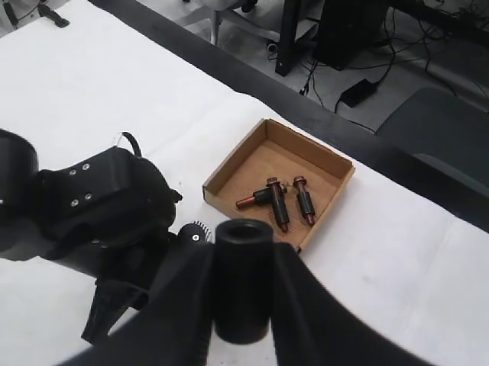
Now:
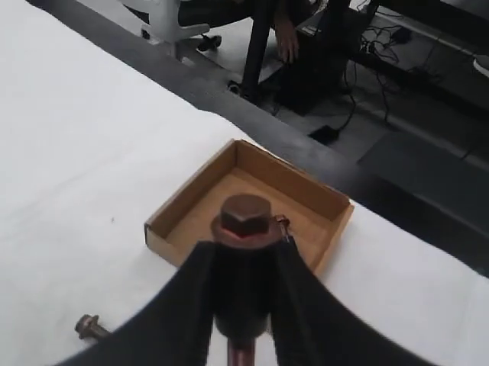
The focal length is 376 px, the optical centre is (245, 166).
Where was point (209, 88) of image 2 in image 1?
[244, 71]
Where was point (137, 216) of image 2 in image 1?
[197, 179]
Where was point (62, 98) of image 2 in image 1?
[133, 90]
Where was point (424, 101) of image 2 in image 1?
[468, 46]
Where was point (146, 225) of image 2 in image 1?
[203, 186]
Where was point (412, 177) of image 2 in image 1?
[437, 131]
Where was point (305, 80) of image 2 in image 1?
[341, 35]
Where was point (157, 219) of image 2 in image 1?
[210, 182]
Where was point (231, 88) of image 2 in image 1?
[270, 47]
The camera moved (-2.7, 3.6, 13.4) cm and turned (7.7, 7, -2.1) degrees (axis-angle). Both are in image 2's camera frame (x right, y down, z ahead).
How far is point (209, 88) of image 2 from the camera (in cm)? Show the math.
Same point in image 1: (244, 71)
Lens distortion: small
With the camera's turn undone = (244, 71) rotated by (-7.7, -7, 2.1) degrees = (201, 122)
Shift in y = 122 - 88 = 34 px
Pixels from centre = 122 - 166 = -44 px
Depth = (focal length * move down - pixels from centre * move ahead) / shift = (376 * 3.6 - (-44) * 13.4) / 34 = (1353.6 - (-589.6)) / 34 = 1943.2 / 34 = 57.2 cm
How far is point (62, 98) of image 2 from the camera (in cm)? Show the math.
Same point in image 1: (133, 90)
Lens distortion: small
With the camera's turn undone = (133, 90) rotated by (-7.7, -7, 2.1) degrees = (86, 134)
Shift in y = 134 - 98 = 36 px
Pixels from centre = 134 - 166 = -32 px
Depth = (focal length * move down - pixels from centre * move ahead) / shift = (376 * 3.6 - (-32) * 13.4) / 36 = (1353.6 - (-428.8)) / 36 = 1782.4 / 36 = 49.5 cm
